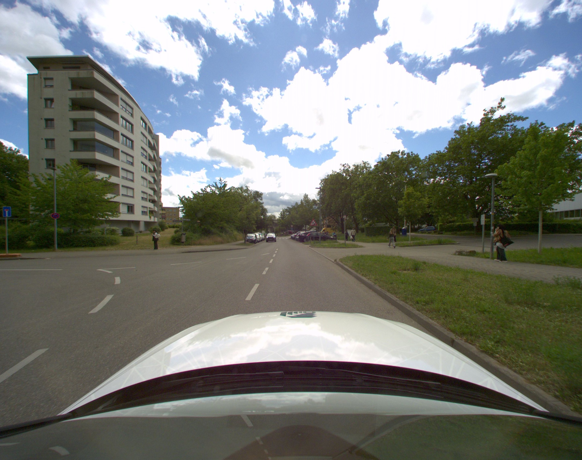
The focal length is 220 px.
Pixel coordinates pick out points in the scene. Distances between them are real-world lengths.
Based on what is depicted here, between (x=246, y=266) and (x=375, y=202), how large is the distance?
27339 mm

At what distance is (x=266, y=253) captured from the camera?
1599 centimetres

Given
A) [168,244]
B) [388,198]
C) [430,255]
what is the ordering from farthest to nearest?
1. [388,198]
2. [168,244]
3. [430,255]

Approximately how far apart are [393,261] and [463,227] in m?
33.3

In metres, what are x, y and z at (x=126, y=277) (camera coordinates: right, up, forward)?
(-6.03, -1.70, 7.77)

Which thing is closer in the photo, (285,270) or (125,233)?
(285,270)

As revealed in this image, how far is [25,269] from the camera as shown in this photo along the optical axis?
986cm

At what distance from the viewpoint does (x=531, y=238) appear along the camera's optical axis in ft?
68.8

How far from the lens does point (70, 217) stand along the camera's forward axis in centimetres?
1679

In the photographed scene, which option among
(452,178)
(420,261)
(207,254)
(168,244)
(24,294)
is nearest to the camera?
(24,294)

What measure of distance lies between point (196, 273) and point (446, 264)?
9336mm

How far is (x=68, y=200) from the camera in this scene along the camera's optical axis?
17.7 metres

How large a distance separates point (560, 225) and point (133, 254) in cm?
4355

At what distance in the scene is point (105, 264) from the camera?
35.7 feet

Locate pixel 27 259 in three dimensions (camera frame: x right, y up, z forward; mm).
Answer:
(-16154, -1840, 13131)

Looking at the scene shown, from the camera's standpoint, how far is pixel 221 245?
25.1 m

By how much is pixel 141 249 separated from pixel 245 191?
1974 inches

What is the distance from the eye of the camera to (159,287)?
241 inches

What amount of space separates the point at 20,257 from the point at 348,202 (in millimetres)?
48143

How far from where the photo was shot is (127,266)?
10.6 meters

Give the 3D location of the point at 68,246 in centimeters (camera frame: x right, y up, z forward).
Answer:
(-1813, -141, 1739)

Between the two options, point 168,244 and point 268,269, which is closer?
point 268,269
